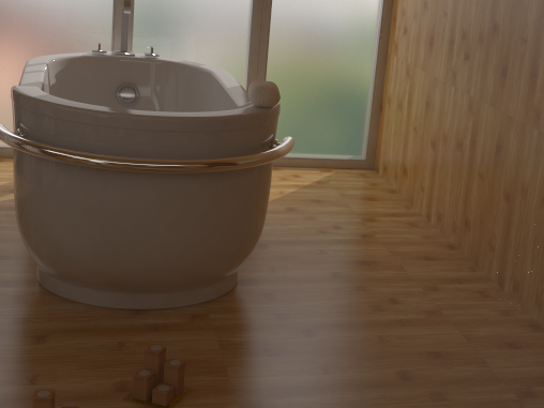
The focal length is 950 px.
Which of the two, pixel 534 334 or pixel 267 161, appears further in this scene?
pixel 534 334

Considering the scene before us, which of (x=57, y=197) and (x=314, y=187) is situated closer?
(x=57, y=197)

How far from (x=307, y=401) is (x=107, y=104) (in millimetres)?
2247

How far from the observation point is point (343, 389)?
2770mm

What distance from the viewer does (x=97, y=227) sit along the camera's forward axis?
2990 mm

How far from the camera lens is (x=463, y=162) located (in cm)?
405

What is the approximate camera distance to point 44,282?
10.9ft

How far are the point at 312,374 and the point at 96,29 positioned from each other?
2601mm

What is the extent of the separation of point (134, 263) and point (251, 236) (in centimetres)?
42

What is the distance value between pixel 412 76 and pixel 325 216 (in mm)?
893

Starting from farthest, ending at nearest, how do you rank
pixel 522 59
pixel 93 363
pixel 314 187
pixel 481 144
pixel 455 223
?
pixel 314 187 > pixel 455 223 > pixel 481 144 > pixel 522 59 > pixel 93 363

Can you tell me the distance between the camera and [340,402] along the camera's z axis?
270 cm

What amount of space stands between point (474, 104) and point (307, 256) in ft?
3.13

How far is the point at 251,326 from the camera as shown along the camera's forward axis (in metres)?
3.15

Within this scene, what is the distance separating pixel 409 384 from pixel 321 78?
2.60 meters

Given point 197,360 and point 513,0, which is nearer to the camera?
point 197,360

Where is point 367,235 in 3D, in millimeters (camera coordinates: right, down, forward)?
(421, 137, 4156)

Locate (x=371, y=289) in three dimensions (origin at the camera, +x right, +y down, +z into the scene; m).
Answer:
(0.37, 0.32, 3.54)

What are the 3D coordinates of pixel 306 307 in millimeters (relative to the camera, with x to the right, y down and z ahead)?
(123, 363, 3330)

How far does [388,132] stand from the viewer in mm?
5045

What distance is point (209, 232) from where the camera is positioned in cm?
307

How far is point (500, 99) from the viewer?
3.69 meters

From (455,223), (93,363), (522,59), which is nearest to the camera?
(93,363)
